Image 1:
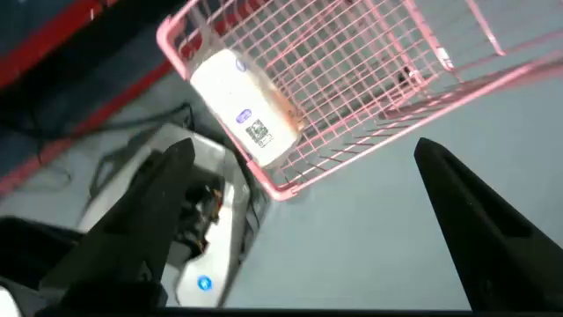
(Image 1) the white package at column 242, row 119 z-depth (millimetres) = 396
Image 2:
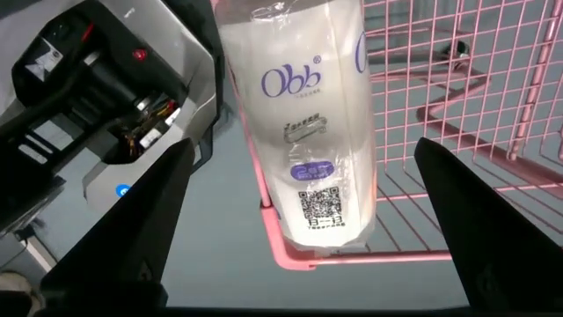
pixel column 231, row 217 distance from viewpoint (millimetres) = 975
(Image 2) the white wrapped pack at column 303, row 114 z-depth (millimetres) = 163
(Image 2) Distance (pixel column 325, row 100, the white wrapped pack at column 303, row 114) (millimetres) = 14
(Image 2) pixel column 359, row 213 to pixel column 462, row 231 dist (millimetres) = 111
